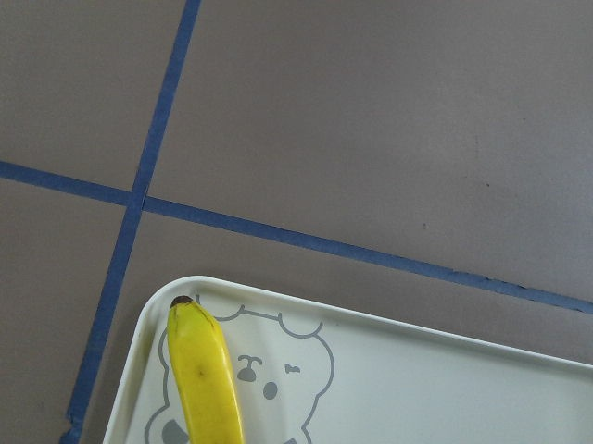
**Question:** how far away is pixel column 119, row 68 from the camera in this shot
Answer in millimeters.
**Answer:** The distance from the camera to pixel column 119, row 68 is 291 mm.

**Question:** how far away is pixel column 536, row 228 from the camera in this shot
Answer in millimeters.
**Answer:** The distance between the camera and pixel column 536, row 228 comes out to 358 mm.

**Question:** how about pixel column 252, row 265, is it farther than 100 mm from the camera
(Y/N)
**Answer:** Y

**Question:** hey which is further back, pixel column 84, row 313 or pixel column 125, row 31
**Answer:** Of pixel column 84, row 313 and pixel column 125, row 31, the more distant from the viewpoint is pixel column 125, row 31.

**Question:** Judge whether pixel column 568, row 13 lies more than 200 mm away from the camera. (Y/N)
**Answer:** Y

